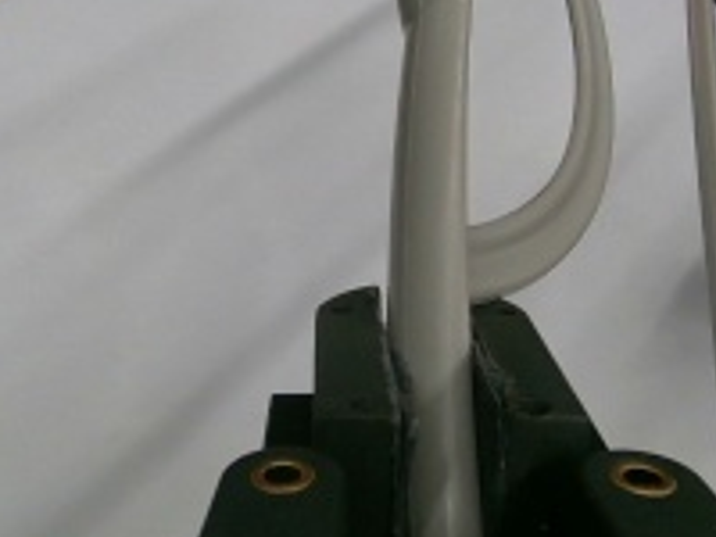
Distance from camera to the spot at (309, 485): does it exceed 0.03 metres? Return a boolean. true
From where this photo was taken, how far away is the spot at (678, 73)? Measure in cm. 40.7
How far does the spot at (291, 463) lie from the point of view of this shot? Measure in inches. 2.9
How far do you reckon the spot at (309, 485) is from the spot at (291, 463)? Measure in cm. 0.4
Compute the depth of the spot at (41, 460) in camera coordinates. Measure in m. 0.252
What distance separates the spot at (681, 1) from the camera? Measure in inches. 17.5
